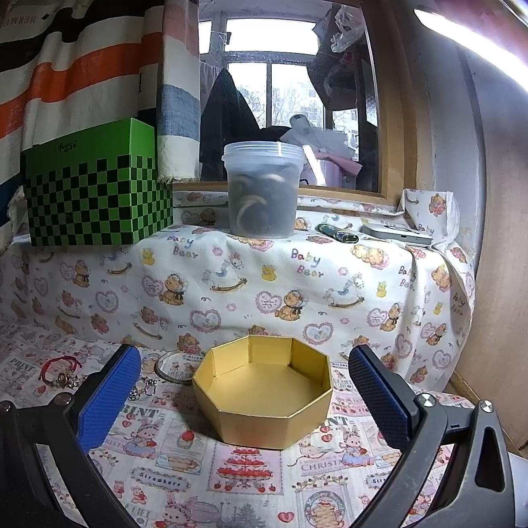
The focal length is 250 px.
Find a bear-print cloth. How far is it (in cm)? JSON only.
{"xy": [245, 276], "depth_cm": 26.2}
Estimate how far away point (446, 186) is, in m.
0.285
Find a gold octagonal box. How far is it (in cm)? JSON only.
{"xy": [266, 390], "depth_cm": 23.2}
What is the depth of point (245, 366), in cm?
27.1
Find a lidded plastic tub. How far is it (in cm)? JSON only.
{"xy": [264, 188], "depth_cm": 24.9}
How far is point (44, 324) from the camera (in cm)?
30.1
